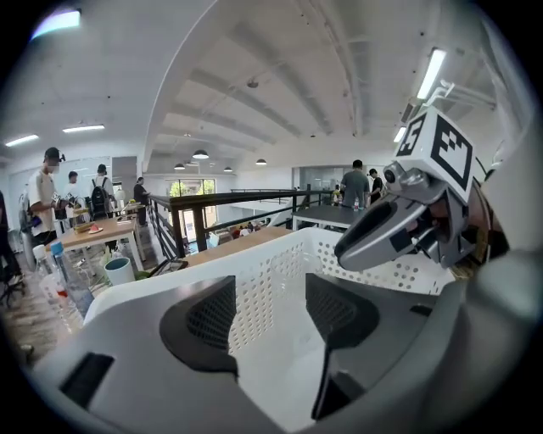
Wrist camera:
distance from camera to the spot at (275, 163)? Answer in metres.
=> From where the picture was taken, the spot at (275, 163) is about 6.186 metres away.
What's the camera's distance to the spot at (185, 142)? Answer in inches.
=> Along the camera's viewing axis, the spot at (185, 142) is 171.0 inches out.
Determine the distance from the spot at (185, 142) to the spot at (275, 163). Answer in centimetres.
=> A string stretched from the spot at (185, 142) to the spot at (275, 163) would measure 422.7 centimetres.
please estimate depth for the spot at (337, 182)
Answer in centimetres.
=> The spot at (337, 182) is at a depth of 523.1 centimetres.
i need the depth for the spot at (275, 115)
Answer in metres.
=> The spot at (275, 115) sits 3.774 metres from the camera.
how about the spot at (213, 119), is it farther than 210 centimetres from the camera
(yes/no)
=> yes
